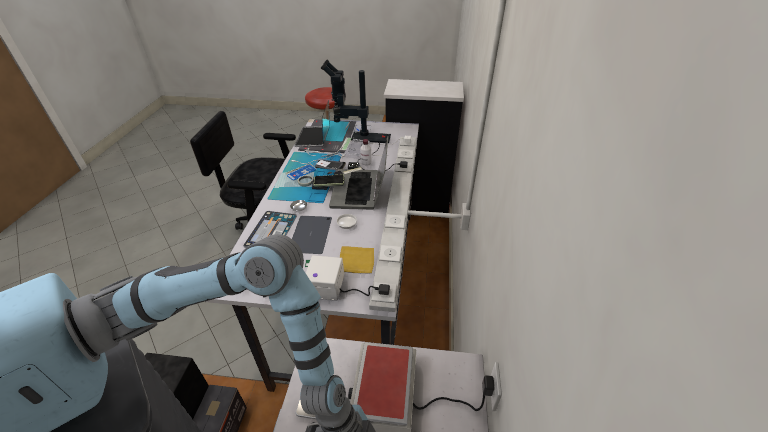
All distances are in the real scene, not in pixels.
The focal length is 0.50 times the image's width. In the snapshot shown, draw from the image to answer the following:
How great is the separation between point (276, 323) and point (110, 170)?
2432 millimetres

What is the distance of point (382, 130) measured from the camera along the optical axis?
2453 millimetres

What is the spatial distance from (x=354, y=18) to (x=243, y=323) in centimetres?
317.2

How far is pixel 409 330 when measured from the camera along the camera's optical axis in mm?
2225

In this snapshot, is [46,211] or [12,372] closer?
[12,372]

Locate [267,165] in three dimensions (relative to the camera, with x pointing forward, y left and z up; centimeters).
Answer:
(268.2, 79.7, 34.5)

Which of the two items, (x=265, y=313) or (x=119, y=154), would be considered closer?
(x=265, y=313)

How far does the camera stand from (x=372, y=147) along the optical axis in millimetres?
2295

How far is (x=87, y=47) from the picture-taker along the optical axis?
138.11 inches

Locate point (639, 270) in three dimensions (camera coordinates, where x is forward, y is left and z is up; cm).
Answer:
(37.6, -24.5, -5.2)

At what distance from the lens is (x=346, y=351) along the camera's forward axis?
1182 millimetres

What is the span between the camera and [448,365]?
1.145 metres

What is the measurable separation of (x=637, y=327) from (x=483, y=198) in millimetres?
1048

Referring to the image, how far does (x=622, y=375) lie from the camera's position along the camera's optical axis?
1.287ft

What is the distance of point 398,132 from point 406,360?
64.30 inches

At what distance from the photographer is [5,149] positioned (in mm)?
2864

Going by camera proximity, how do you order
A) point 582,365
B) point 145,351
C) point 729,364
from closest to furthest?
1. point 729,364
2. point 582,365
3. point 145,351

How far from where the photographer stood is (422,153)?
265.8cm

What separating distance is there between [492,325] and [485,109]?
78.9 cm

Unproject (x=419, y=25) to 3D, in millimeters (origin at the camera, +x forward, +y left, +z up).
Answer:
(3703, -335, 1799)

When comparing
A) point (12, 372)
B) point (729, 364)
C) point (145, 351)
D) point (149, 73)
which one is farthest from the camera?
point (149, 73)

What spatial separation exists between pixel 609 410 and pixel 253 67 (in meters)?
4.465

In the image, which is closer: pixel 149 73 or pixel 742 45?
pixel 742 45
